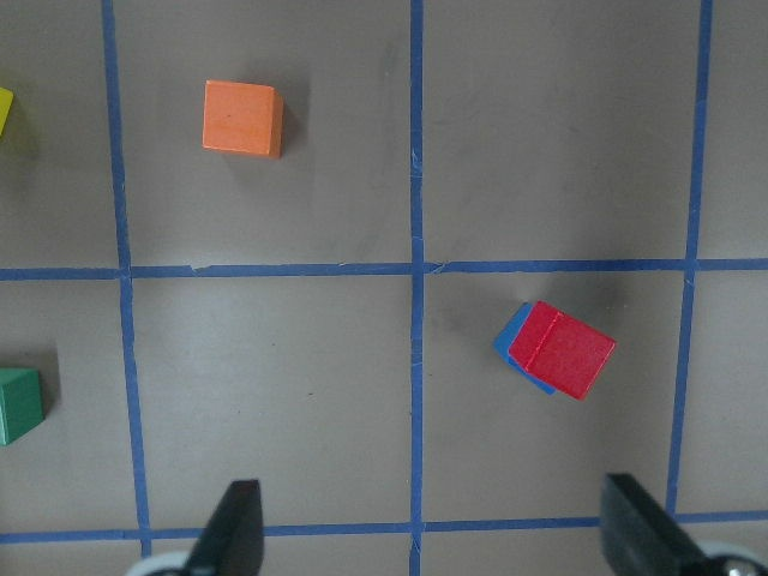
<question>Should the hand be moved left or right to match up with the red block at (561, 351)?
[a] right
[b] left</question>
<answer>a</answer>
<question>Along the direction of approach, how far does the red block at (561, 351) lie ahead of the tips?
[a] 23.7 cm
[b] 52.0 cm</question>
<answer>a</answer>
